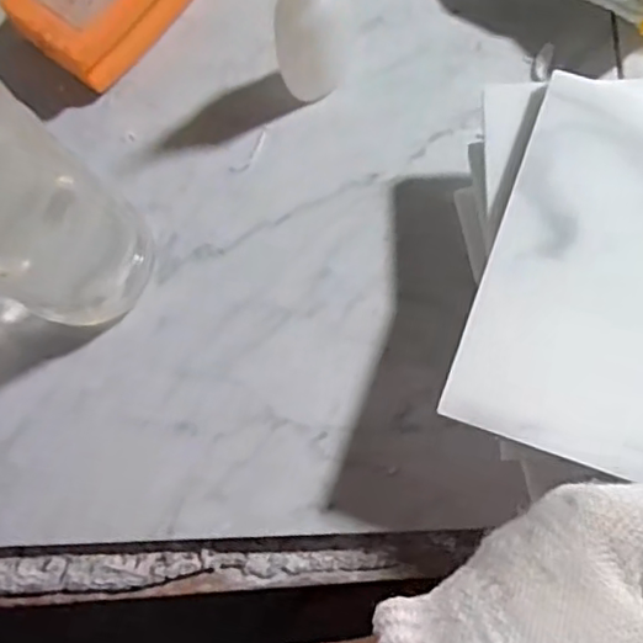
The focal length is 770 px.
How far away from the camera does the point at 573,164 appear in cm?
30.5

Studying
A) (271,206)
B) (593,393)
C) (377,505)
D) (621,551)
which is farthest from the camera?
(271,206)

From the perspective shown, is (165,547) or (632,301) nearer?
(632,301)

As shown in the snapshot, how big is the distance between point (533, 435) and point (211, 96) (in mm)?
236

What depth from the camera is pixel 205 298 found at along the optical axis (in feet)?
1.235

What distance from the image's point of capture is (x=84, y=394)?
37.2 centimetres

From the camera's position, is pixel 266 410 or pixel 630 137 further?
pixel 266 410

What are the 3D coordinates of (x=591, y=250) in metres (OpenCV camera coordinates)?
(0.108, -0.028, 0.298)

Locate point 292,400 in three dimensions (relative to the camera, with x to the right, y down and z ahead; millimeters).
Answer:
(-12, 37, 359)

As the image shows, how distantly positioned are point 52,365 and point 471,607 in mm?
244

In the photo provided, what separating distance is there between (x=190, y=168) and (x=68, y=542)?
18.6 centimetres

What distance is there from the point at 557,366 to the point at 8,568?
0.266 metres

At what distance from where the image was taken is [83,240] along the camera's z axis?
13.57 inches

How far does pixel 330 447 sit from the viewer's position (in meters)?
0.350

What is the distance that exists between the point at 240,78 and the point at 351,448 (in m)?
0.197

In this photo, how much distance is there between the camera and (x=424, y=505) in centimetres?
33.8

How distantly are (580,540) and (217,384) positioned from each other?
20.1cm

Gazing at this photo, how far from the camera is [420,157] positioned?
378 millimetres

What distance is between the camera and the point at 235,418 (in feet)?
1.183

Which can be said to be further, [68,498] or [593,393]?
[68,498]

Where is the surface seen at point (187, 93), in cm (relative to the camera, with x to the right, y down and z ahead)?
(-6.6, -11.6, 40.2)

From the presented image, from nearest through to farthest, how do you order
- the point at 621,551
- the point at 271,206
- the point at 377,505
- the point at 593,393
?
the point at 621,551
the point at 593,393
the point at 377,505
the point at 271,206

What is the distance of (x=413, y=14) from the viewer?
0.395 meters
